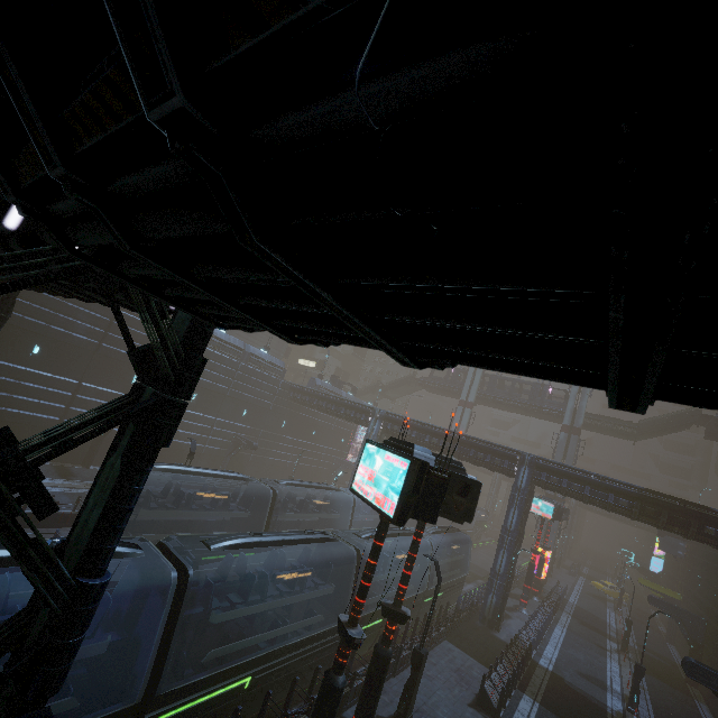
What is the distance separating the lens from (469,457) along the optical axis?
2944 centimetres

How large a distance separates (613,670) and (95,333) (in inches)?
1737

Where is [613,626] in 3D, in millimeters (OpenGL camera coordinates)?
(25127, -26459, -35500)

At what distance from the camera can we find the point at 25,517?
12.5 feet

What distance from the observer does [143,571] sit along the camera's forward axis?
374 inches

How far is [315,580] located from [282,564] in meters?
1.46

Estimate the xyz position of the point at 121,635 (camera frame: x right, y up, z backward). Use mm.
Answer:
(-5530, -6445, -8367)

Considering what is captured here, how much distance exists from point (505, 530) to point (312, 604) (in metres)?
16.3

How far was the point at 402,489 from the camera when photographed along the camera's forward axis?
26.4 ft

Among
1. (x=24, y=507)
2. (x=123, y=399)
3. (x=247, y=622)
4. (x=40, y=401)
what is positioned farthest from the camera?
(x=40, y=401)

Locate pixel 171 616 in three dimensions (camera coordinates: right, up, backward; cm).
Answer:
(-473, -648, -903)

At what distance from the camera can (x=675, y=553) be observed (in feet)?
125

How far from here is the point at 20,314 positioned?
23.5 meters

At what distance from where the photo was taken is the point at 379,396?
69.0m

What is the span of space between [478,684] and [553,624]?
17.4 metres

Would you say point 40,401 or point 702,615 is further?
point 702,615

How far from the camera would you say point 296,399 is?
137 ft

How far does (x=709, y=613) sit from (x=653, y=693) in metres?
9.32

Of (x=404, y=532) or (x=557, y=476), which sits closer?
(x=404, y=532)

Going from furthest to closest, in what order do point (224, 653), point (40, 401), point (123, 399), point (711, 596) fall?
1. point (711, 596)
2. point (40, 401)
3. point (224, 653)
4. point (123, 399)

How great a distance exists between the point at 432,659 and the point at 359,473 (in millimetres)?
15067

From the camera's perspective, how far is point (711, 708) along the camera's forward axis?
24.4m

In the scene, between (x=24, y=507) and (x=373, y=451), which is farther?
(x=24, y=507)
